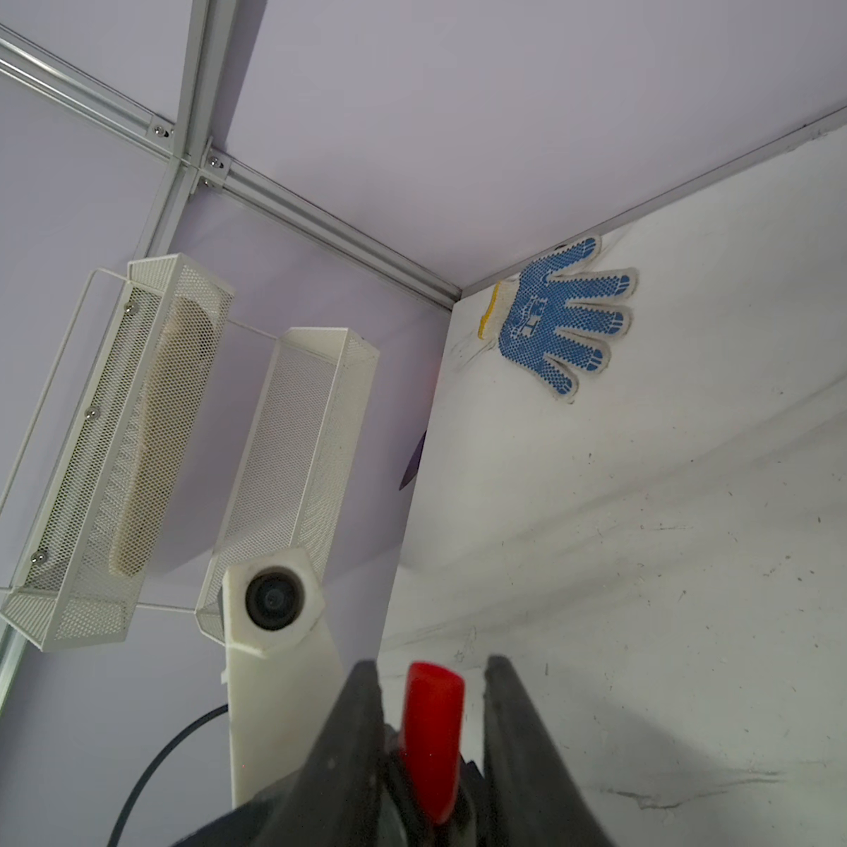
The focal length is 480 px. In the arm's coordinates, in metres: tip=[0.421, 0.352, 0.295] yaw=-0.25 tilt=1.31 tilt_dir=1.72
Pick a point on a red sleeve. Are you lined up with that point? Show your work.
Red sleeve: pixel (435, 732)
Where the gripper would land, going straight down: (428, 684)
Error right in the image ≈ 0.005 m
Error up in the image ≈ -0.008 m
Image right, in the arm's axes = (cos(yaw), sin(yaw)) = (cos(-0.25), sin(-0.25)) = (0.969, -0.247)
Image up, in the arm's axes = (-sin(yaw), cos(yaw)) = (0.247, 0.969)
Move = error right × image right + error up × image up = 0.005 × (0.969, -0.247) + (-0.008) × (0.247, 0.969) = (0.003, -0.009) m
New position = tip + move = (0.421, 0.352) + (0.003, -0.009) = (0.424, 0.343) m
Distance to move = √(0.003² + (-0.009)²) = 0.009 m
Lined up (within 0.02 m)? 0.009 < 0.02, so yes
